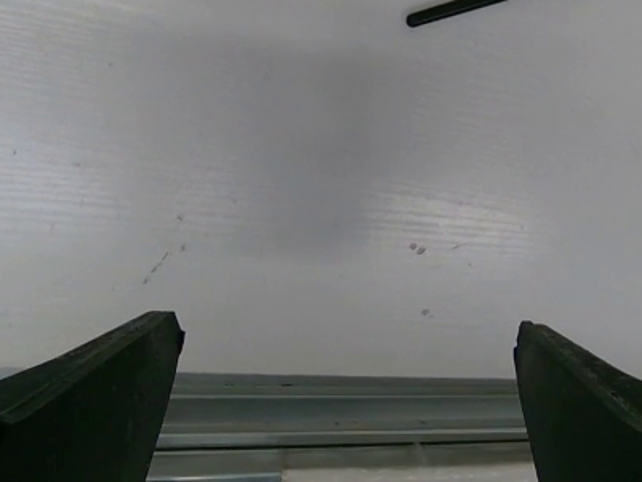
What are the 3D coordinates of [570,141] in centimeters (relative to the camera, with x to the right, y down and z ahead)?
(12.5, -5.0, 30.7)

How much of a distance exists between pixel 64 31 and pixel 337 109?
0.368ft

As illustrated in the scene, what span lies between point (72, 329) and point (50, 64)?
126 mm

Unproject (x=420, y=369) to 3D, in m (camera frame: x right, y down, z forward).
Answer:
(0.058, 0.074, 0.360)

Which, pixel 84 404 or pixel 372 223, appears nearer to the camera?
pixel 84 404

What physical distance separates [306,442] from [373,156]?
19.2 cm

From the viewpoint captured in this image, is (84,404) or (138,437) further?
(138,437)

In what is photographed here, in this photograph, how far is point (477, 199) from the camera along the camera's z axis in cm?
31.4

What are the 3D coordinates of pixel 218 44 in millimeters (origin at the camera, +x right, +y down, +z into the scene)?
(-41, -80, 261)

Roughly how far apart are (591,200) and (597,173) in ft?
0.051

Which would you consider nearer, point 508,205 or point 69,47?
point 69,47

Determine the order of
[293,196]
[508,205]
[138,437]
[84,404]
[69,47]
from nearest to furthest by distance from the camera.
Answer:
[84,404]
[138,437]
[69,47]
[293,196]
[508,205]

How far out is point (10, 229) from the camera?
0.283 m

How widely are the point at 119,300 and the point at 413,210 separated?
0.489 feet

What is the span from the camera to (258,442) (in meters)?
0.382

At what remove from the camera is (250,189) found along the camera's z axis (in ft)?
0.959

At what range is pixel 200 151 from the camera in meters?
0.280

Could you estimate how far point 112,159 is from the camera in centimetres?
27.6

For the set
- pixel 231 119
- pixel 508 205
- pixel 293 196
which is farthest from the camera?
pixel 508 205

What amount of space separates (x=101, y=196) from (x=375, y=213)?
0.410 feet

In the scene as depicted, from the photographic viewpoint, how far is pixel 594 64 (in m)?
0.290

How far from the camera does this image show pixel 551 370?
11.6 centimetres

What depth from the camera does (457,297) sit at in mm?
340
